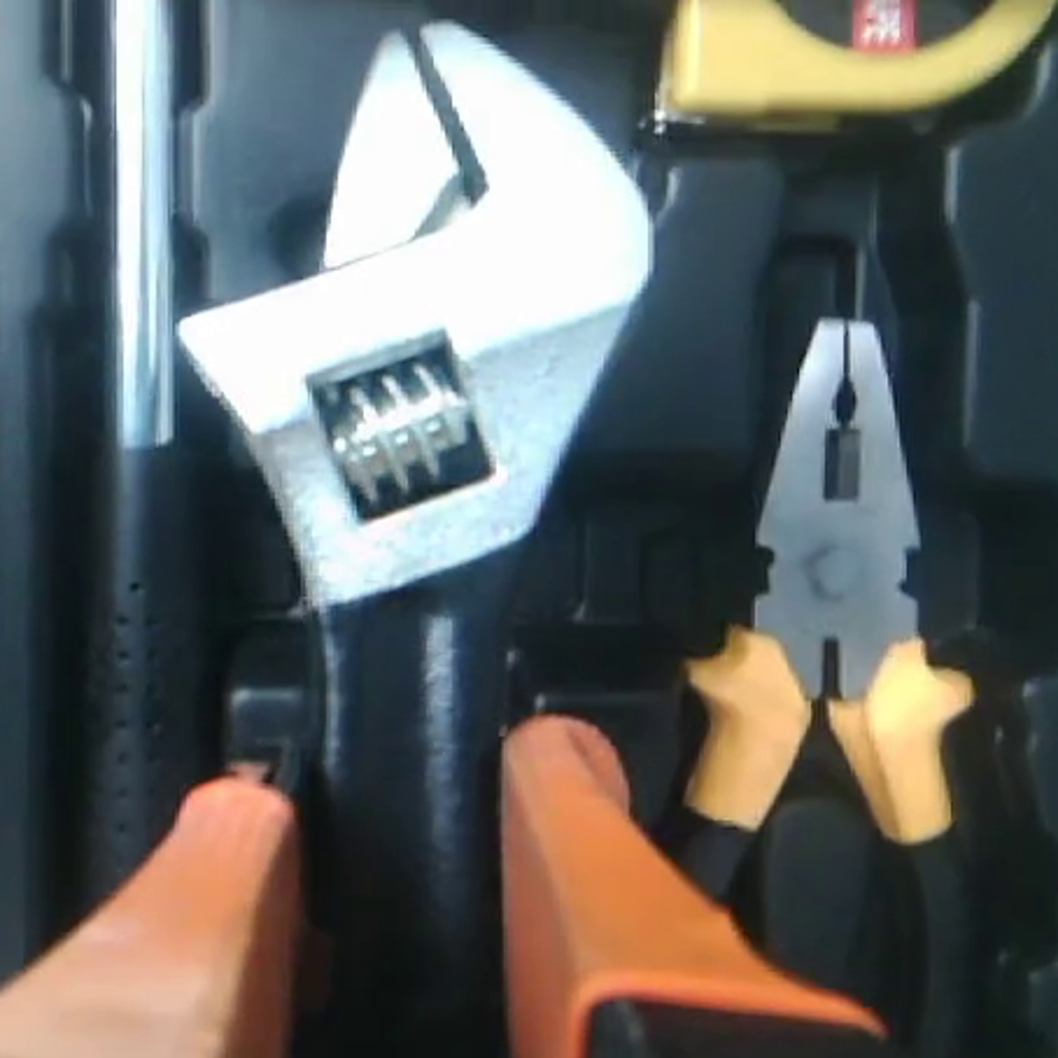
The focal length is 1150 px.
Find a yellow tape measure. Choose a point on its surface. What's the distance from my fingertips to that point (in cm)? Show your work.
Where the fingertips would meet: at (406, 818), depth ≈ 12.0 cm
Yellow tape measure: at (744, 59), depth ≈ 16.6 cm
Forward = object depth − fingertip depth = 16.6 − 12.0 = 4.6 cm
Right of the fingertips ≈ 4.8 cm
Down from the fingertips ≈ -9.7 cm
Total distance = √(forward² + right² + down²) = √(4.6² + 4.8² + (-9.7)²) = 11.8 cm
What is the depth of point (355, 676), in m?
0.111
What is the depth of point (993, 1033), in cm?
18.3
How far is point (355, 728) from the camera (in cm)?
11.1
